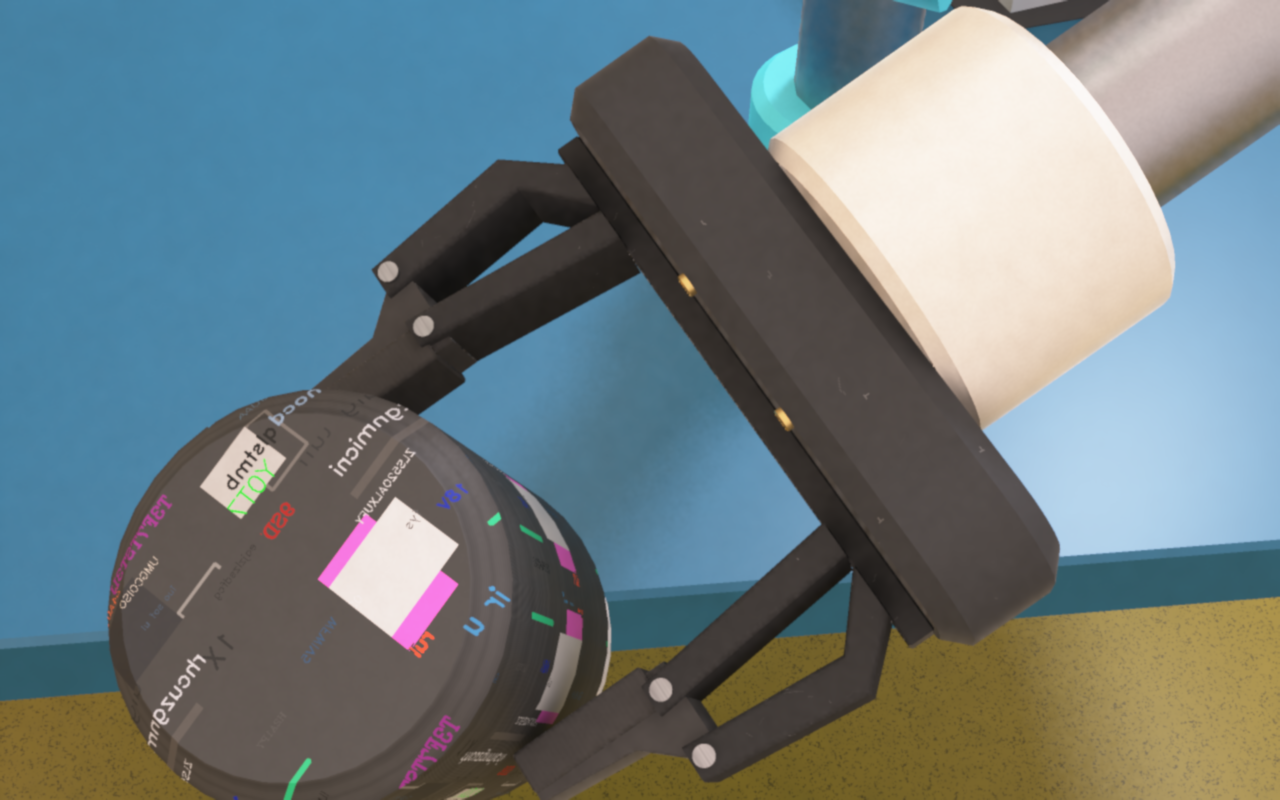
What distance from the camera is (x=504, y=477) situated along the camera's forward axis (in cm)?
31.9

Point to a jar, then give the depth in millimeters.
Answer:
(349, 609), 279 millimeters

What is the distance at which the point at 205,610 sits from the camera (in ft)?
0.933

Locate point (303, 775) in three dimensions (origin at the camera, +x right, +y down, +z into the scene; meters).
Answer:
(-0.058, 0.065, 0.274)

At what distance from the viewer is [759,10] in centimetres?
66.1

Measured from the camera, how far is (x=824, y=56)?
0.539 metres

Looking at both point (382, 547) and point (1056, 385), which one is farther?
point (1056, 385)

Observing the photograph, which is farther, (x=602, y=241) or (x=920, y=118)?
(x=602, y=241)

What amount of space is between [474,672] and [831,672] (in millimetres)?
71

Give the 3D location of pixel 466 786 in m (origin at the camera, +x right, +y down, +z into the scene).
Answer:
(-0.034, 0.077, 0.315)

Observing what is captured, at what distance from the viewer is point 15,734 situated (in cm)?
125.4

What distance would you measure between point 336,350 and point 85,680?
13.0 cm

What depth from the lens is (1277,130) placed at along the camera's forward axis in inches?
24.16

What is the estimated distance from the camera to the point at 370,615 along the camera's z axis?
0.279 m

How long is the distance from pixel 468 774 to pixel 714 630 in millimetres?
55

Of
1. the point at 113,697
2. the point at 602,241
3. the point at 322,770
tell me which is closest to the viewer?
the point at 322,770

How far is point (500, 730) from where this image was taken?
0.298 meters

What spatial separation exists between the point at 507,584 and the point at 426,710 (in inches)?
1.02
